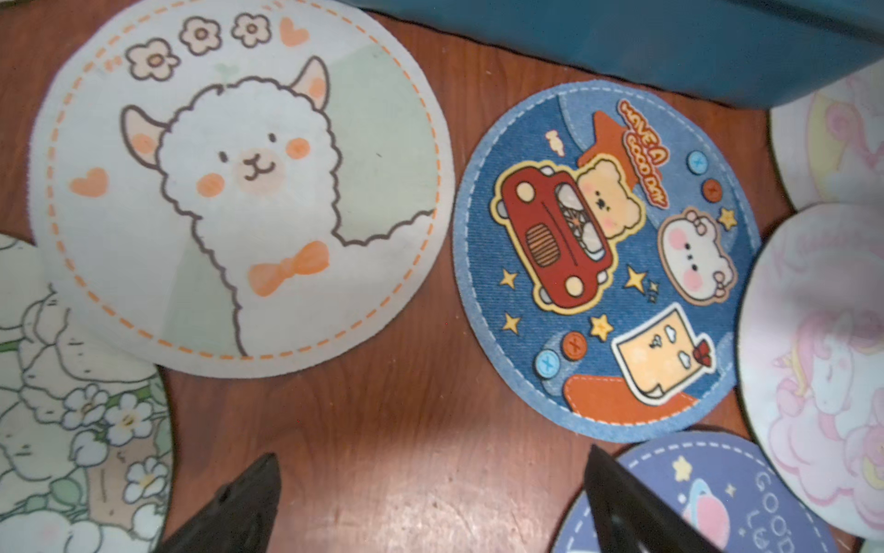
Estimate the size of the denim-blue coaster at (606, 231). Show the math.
Real size ≈ 17.9 cm
Edge pixels: (571, 429), (632, 88)
Size in the image = √((632 − 571)² + (429 − 88)²) = 346 px
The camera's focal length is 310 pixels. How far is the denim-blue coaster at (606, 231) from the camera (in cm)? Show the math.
Depth = focal length × real size / size in the image = 310 × 17.9 / 346 = 16.0 cm
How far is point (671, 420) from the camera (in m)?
0.16
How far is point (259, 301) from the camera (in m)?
0.14
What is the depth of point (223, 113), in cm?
14.1
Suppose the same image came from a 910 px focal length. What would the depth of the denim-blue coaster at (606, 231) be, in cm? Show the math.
Depth = focal length × real size / size in the image = 910 × 17.9 / 346 = 47.1 cm
